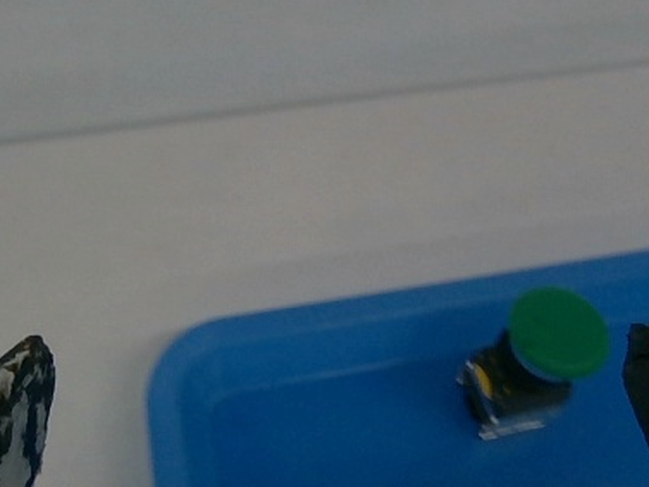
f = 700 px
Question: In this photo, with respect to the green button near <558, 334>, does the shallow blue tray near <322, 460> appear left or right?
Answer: Left

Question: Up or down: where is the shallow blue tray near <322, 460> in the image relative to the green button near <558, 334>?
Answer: Down

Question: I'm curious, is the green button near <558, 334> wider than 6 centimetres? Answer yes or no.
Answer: No

